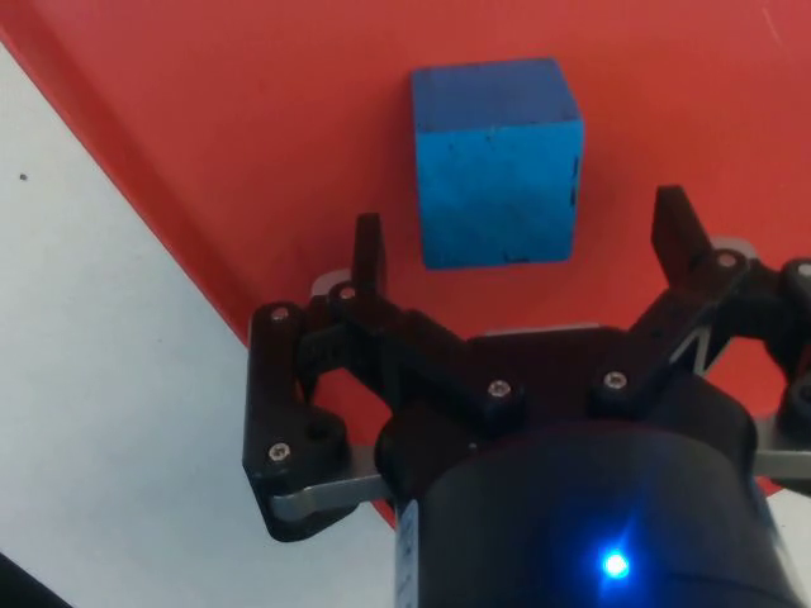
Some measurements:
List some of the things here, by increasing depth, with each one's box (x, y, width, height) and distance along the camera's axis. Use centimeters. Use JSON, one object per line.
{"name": "blue cube", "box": [412, 60, 172, 209], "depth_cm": 22.0}
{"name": "red tray", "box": [0, 0, 811, 338], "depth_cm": 27.3}

